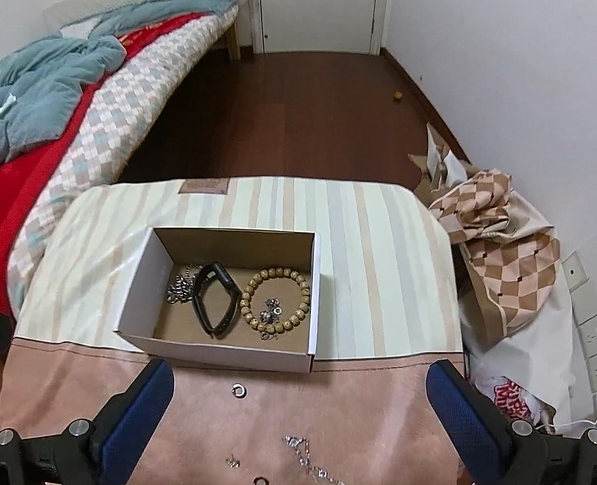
point 452,330 distance to camera (centimetres) = 29.8
distance from point 275,412 to point 325,145 (centimetres) = 112.5
camera depth of point 301,142 (centimetres) = 122.9
